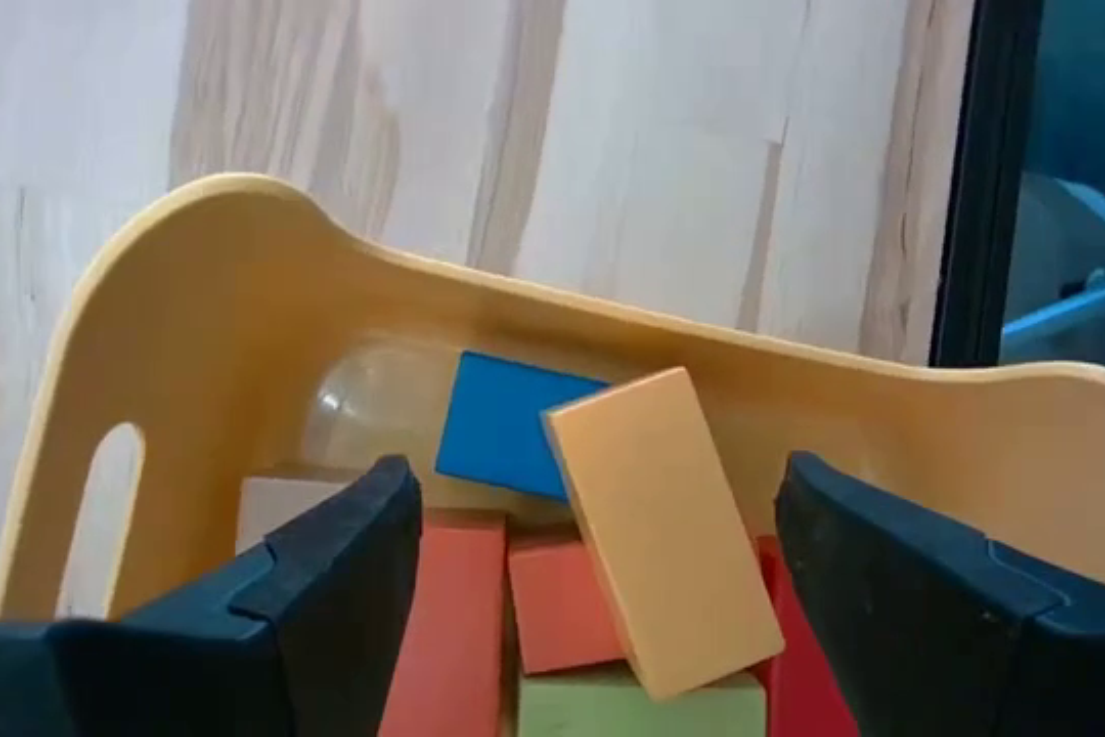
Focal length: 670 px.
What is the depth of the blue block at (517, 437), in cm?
16.6
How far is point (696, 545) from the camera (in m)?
0.14
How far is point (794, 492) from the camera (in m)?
0.10
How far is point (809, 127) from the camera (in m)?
0.20
